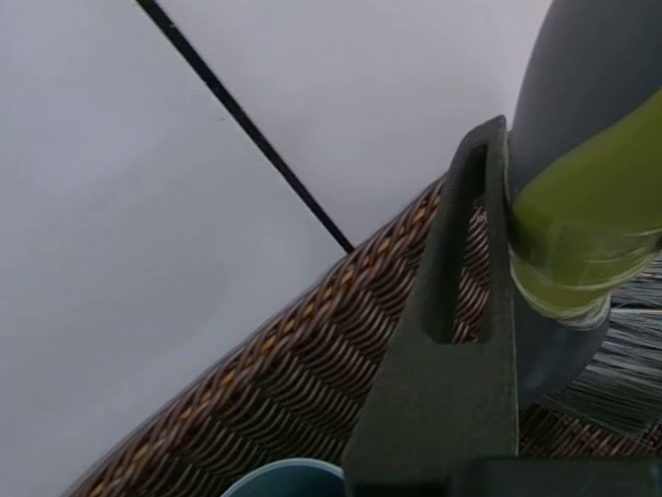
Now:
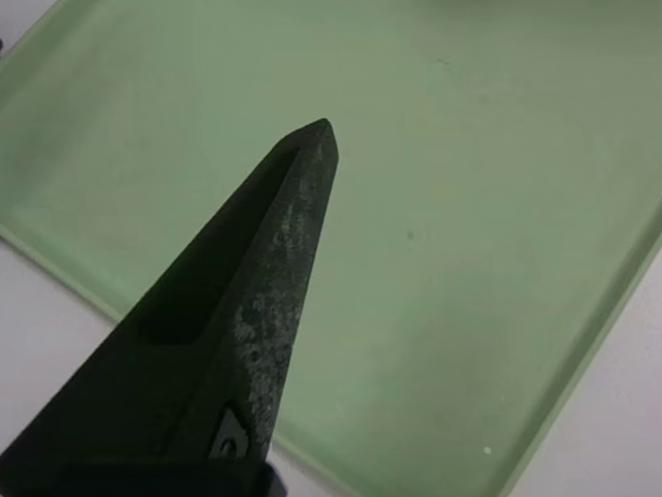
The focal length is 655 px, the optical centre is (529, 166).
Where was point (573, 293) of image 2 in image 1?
out of view
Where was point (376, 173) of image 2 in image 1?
out of view
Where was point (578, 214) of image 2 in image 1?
out of view
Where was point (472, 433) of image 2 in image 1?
out of view
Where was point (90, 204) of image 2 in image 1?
out of view
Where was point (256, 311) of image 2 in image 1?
on the gripper
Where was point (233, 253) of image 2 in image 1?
on the gripper
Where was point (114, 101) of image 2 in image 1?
out of view
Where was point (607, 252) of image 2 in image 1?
out of view
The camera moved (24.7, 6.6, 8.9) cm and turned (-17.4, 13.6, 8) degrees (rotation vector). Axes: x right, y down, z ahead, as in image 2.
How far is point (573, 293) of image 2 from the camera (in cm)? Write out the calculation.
In image 1: out of view, so can't triangulate
Depth ≈ 26.4 cm
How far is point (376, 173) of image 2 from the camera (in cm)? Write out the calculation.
In image 1: out of view, so can't triangulate
Depth ≈ 27.3 cm
